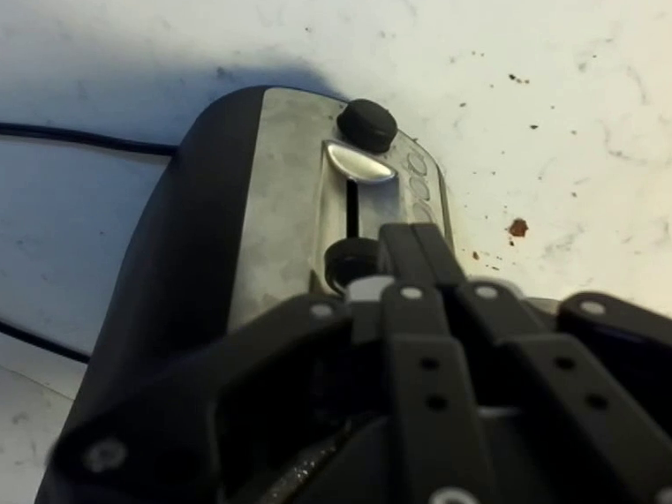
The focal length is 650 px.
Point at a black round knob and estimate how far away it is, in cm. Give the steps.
Position in the image: (367, 124)
Edge pixels: (342, 113), (393, 138)
Size in the image = √((393 − 342)² + (138 − 113)²) = 57 px
Real size ≈ 2.7 cm
Distance from the camera = focal length × real size ÷ size in the image = 650 × 2.7 ÷ 57 = 30.8 cm
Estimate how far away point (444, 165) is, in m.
0.371
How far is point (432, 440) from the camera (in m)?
0.079
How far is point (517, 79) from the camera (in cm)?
33.5
